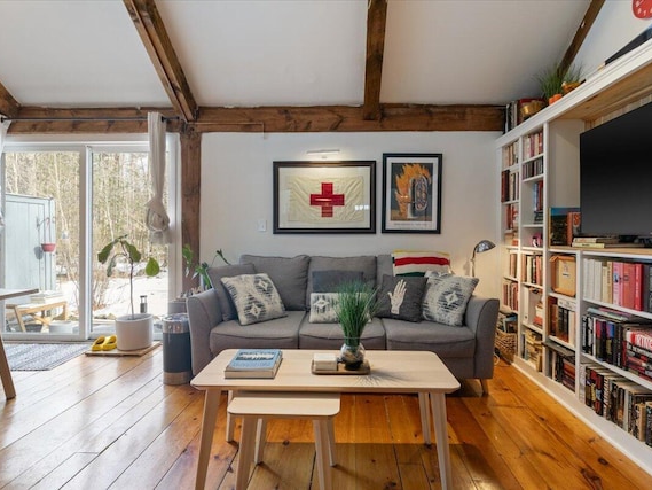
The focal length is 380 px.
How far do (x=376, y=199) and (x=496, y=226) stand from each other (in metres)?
1.18

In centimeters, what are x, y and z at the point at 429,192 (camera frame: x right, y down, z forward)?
(99, -50, 358)

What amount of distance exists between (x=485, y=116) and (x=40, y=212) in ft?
15.0

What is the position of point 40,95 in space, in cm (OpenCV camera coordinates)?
(-277, -145, 376)

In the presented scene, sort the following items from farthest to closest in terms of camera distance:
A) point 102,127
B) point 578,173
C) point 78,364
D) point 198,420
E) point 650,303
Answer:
point 102,127, point 78,364, point 578,173, point 198,420, point 650,303

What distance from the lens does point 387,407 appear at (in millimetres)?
2431

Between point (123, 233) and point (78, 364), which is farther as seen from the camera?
point (123, 233)

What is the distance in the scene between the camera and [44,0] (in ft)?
9.68

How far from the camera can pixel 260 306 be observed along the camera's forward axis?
112 inches

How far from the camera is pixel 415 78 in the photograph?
3.34 meters

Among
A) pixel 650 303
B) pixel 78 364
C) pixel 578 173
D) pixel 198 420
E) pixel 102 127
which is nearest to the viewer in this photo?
pixel 650 303

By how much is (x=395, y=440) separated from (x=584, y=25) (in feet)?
10.6

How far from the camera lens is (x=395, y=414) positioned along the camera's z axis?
233 centimetres

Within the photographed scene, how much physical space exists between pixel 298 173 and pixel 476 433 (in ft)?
8.50

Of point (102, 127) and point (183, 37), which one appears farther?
point (102, 127)

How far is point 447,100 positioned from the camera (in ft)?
11.6

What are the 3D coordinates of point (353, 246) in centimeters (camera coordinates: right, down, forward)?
(27, 1, 367)

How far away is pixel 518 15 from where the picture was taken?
2810mm

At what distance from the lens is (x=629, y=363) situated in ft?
6.24

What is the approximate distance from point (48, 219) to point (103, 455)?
118 inches

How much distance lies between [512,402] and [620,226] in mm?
1292

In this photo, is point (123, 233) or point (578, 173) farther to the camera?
point (123, 233)

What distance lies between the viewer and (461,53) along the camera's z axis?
3107mm
